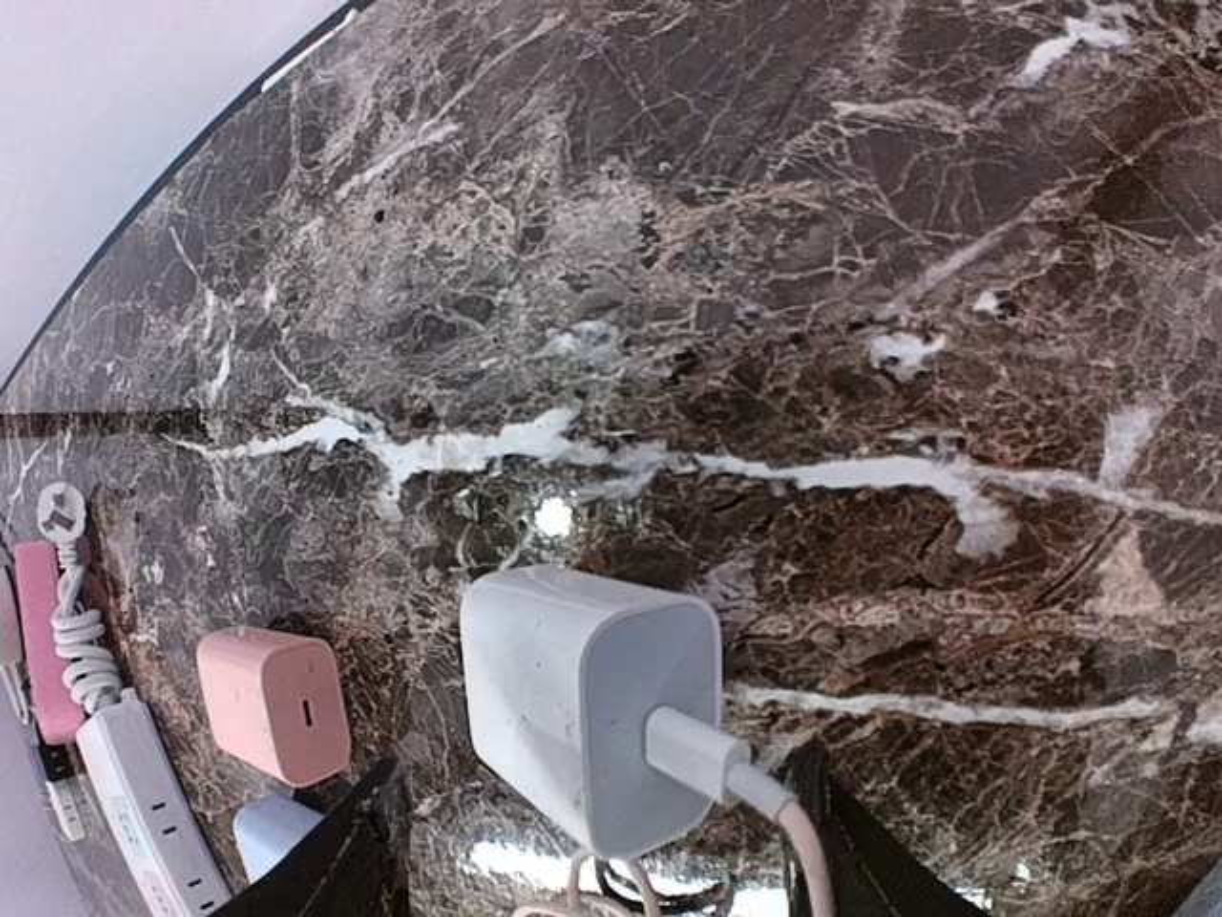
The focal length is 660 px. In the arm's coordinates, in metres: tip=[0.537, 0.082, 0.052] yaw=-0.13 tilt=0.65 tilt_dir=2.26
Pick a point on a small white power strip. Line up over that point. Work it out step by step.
Small white power strip: at (167, 854)
Going straight down, the gripper lands at: (596, 792)
Error right in the picture ≈ -0.245 m
Error up in the picture ≈ -0.139 m
Picture right, in the arm's axes = (cos(yaw), sin(yaw)) = (cos(-0.13), sin(-0.13)) = (0.992, -0.130)
Picture up, in the arm's axes = (-sin(yaw), cos(yaw)) = (0.130, 0.992)
Move = error right * picture right + error up * picture up = -0.245 * (0.992, -0.130) + (-0.139) * (0.130, 0.992) = (-0.261, -0.106) m
Target = tip + move = (0.537, 0.082) + (-0.261, -0.106) = (0.276, -0.024) m
Distance to move = sqrt((-0.261)^2 + (-0.106)^2) = 0.282 m
Already lined up (within 0.02 m)? 0.282 >= 0.02, so no
